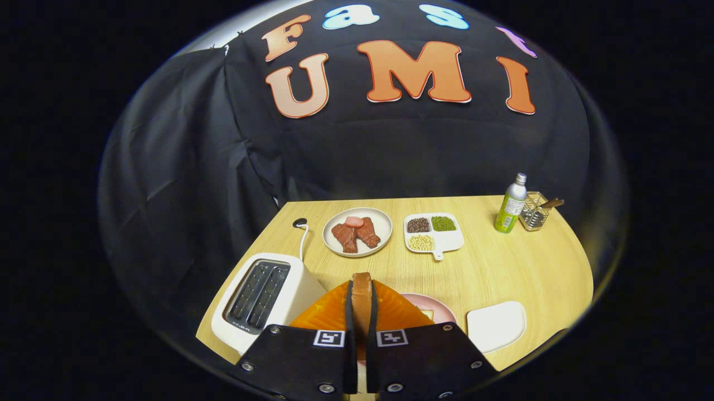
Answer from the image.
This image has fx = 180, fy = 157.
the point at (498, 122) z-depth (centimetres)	45.1
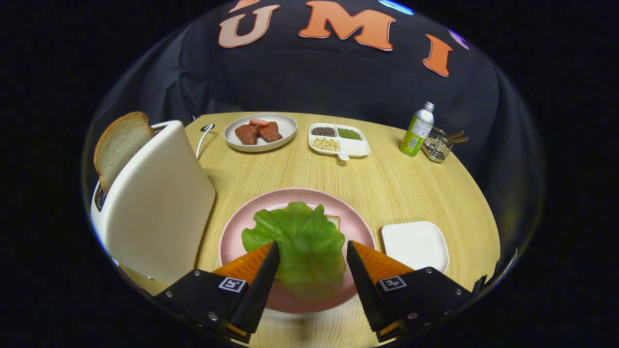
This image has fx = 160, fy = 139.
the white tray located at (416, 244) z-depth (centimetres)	20.9
